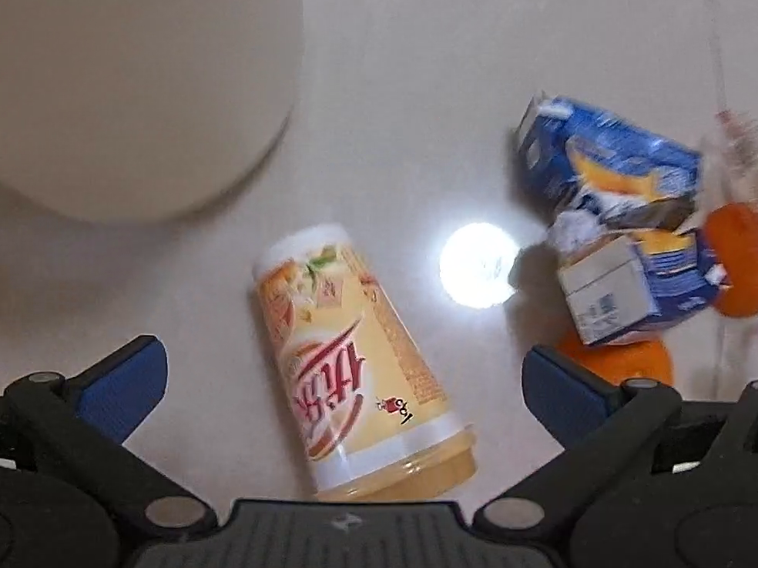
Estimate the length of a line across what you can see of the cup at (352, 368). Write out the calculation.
True span ≈ 6.1 cm
Edge pixels: (284, 390), (416, 348)
Span in pixels = √((416 - 284)² + (390 - 348)²) = 139 px
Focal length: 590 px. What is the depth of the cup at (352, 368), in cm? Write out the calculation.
Distance from the camera = focal length × true span / span in pixels = 590 × 6.1 / 139 = 25.9 cm
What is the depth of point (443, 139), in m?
0.349
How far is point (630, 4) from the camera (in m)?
0.379
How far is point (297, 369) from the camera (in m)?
0.252
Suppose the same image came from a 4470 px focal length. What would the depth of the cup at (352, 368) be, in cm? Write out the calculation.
Distance from the camera = focal length × true span / span in pixels = 4470 × 6.1 / 139 = 196.2 cm
